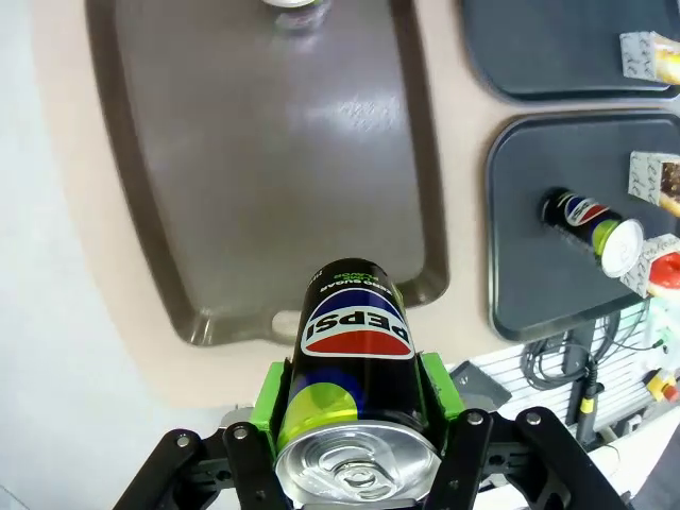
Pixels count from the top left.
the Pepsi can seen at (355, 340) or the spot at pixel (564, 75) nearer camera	the Pepsi can seen at (355, 340)
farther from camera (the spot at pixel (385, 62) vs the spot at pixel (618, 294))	the spot at pixel (618, 294)
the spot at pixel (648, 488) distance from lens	42 inches
